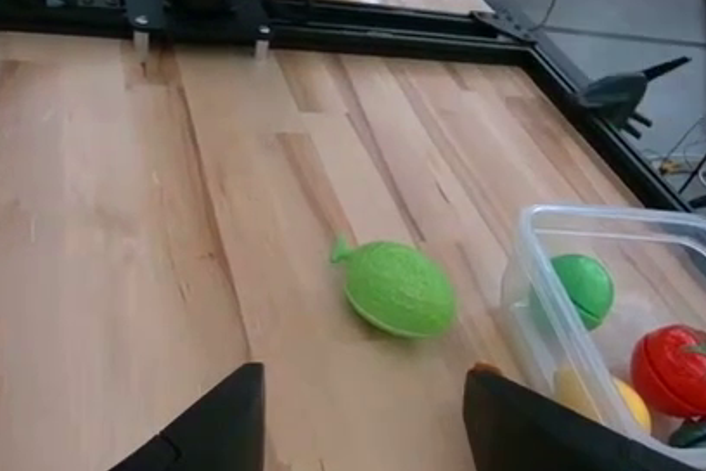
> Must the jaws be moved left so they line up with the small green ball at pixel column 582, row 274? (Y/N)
N
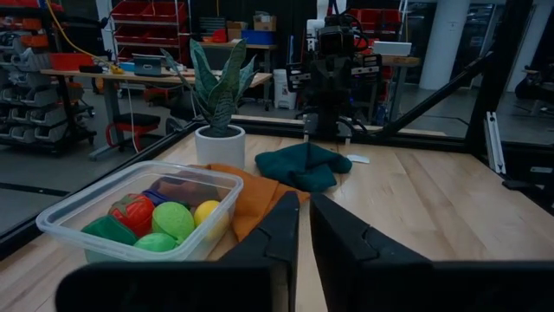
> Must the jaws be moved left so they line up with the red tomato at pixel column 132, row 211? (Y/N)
Y
